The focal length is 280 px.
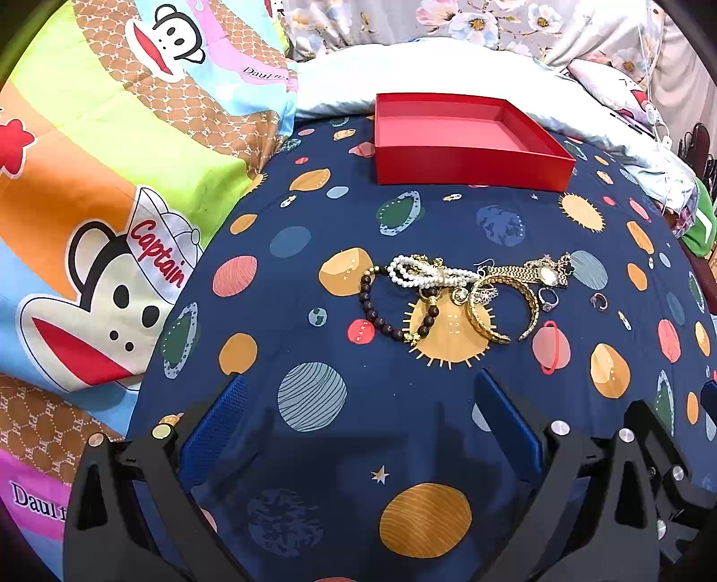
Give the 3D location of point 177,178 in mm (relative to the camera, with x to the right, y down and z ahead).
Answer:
(-194, -121, 232)

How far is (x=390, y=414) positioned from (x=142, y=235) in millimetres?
270

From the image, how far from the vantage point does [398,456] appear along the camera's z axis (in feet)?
0.46

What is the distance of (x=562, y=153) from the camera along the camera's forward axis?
0.24m

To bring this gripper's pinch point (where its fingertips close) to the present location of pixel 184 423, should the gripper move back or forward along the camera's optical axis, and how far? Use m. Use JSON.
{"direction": "back", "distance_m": 0.062}

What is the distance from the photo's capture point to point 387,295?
208mm

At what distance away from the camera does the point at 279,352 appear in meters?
0.19

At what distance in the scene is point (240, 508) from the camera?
12.5 cm

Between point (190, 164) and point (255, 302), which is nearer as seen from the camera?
point (255, 302)

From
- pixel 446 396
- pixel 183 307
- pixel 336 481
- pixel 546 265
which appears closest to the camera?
pixel 336 481

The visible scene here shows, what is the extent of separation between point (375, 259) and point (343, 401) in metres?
0.12

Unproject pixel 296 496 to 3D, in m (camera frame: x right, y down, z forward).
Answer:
(-0.038, 0.125, 0.131)

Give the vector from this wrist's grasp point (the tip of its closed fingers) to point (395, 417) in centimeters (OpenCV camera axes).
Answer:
(2.3, 4.3, 2.5)

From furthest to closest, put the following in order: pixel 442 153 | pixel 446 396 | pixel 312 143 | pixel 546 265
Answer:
pixel 312 143
pixel 442 153
pixel 546 265
pixel 446 396

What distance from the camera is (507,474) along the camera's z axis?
0.12 metres

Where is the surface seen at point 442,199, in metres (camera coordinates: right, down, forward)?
(0.087, -0.094, 0.264)

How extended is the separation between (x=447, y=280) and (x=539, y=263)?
9.7cm

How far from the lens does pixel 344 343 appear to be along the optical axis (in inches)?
7.44

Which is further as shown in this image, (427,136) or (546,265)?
(427,136)

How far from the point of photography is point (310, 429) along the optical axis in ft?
0.51

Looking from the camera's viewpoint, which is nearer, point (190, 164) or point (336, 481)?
point (336, 481)

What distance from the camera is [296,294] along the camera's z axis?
21.7cm

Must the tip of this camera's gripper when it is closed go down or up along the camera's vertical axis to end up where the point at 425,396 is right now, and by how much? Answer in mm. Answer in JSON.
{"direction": "down", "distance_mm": 32}

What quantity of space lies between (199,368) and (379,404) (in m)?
0.14

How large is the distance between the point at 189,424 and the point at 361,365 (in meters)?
0.12

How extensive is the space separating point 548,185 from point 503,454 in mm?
294

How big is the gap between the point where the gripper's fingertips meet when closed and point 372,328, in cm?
6.4
